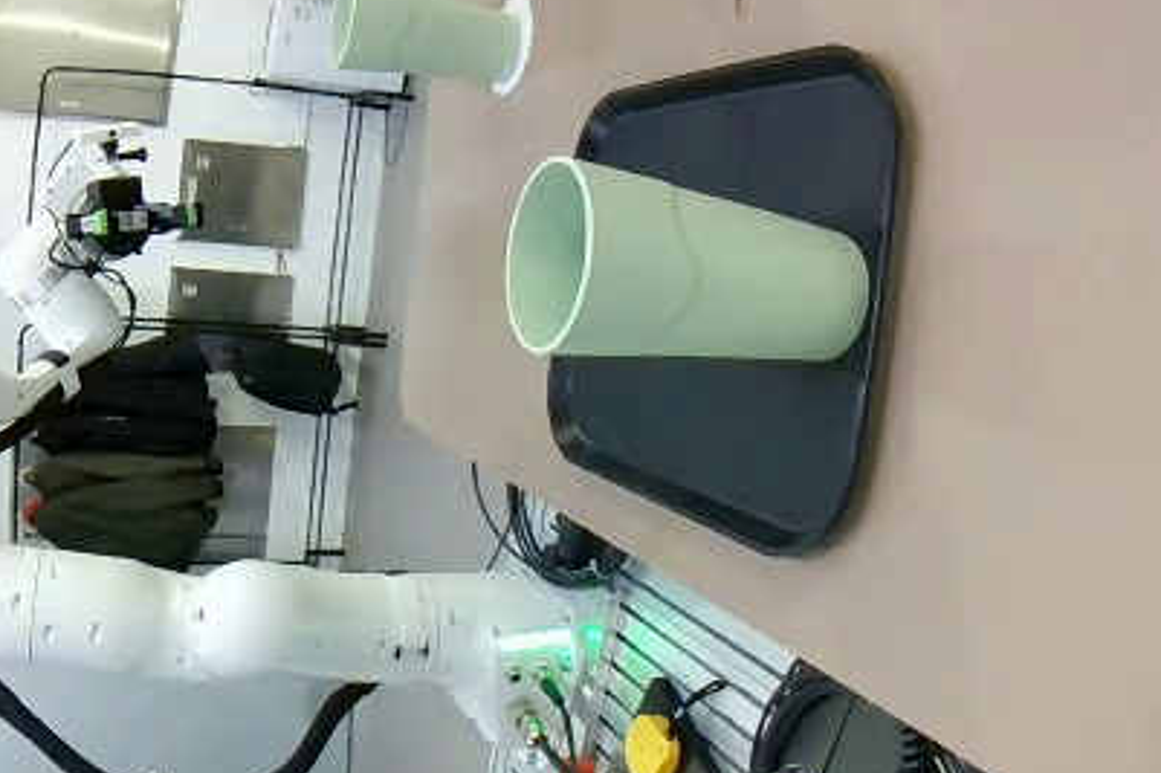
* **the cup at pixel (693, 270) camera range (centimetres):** 43.0
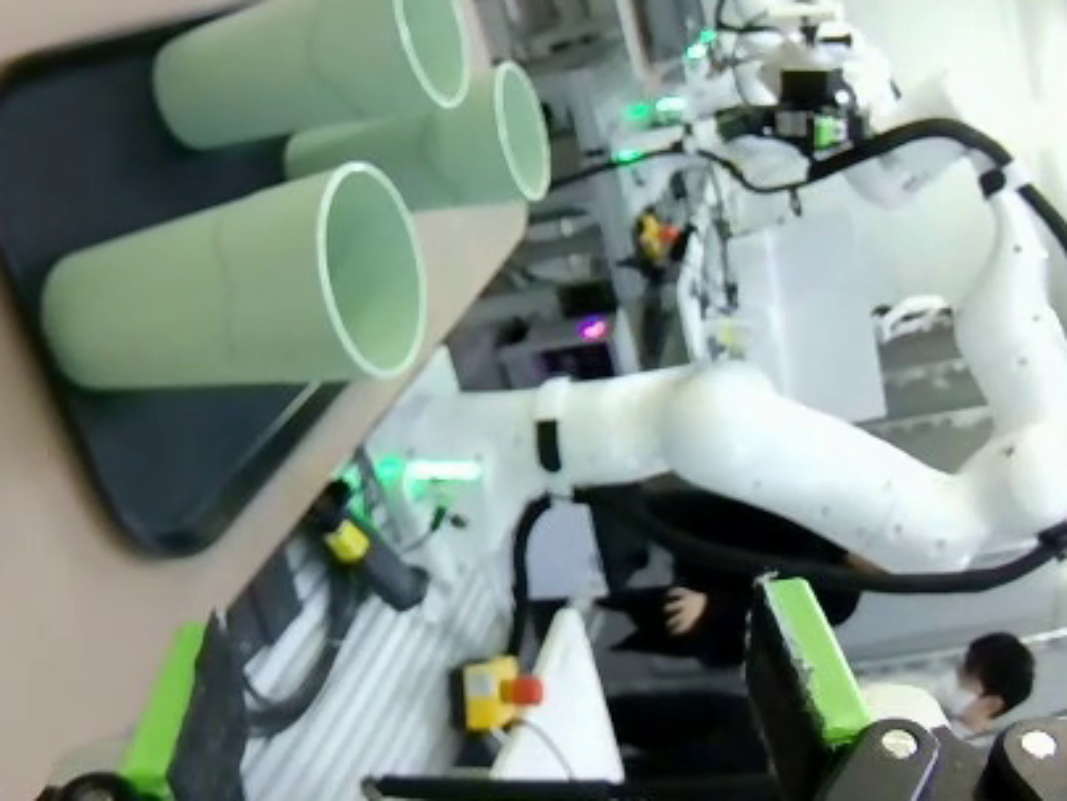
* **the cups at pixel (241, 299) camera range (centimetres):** 36.0
